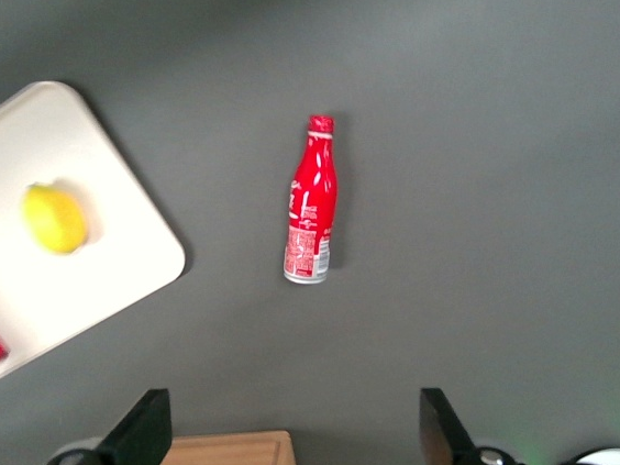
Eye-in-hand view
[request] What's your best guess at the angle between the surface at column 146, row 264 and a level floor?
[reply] About 0°.
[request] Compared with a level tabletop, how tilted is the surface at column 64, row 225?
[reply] About 56°.
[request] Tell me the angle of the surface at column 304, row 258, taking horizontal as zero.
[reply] About 7°.
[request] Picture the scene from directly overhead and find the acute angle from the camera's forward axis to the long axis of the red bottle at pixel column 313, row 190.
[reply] About 1°.
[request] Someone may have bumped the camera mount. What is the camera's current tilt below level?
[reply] About 74°.
